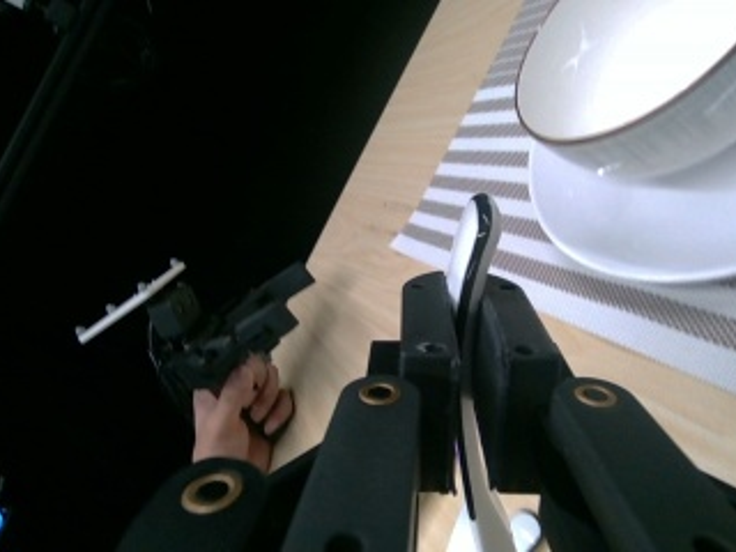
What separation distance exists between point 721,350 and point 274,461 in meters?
0.367

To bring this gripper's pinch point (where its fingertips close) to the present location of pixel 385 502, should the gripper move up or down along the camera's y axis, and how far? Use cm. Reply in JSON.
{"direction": "down", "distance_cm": 1.7}

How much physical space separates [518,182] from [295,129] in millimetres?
902

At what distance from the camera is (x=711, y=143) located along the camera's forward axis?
0.169 m

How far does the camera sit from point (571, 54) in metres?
0.233

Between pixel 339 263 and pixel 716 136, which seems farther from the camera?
pixel 339 263

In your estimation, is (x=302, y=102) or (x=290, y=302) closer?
(x=290, y=302)

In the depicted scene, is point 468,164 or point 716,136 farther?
point 468,164

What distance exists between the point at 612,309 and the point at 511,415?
6.81 inches

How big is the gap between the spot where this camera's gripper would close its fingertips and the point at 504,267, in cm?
19.4

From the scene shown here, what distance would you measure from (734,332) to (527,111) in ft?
0.405

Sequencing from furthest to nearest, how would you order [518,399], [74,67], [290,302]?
[74,67] > [290,302] > [518,399]

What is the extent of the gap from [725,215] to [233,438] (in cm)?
36.0

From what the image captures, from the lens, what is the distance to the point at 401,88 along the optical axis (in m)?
0.563

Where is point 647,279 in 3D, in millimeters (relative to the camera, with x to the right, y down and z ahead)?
(111, 1, 191)

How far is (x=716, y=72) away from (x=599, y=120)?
85 mm

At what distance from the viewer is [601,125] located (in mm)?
228

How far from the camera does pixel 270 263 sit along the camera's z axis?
3.883 feet

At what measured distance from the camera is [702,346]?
18.1cm

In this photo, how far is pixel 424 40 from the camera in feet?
1.863

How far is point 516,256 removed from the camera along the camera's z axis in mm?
290

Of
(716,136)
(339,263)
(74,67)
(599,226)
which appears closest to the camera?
(716,136)

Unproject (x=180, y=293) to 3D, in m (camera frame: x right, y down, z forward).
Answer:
(-0.150, 0.014, 0.414)

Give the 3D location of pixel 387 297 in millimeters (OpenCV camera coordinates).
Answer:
(16, 17, 397)

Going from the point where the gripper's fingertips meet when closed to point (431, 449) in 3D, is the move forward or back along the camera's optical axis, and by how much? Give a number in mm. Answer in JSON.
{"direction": "back", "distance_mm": 34}

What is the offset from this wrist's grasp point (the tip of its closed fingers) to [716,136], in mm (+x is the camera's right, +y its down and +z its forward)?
(106, -56, 56)

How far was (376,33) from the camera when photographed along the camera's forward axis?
3.790 ft
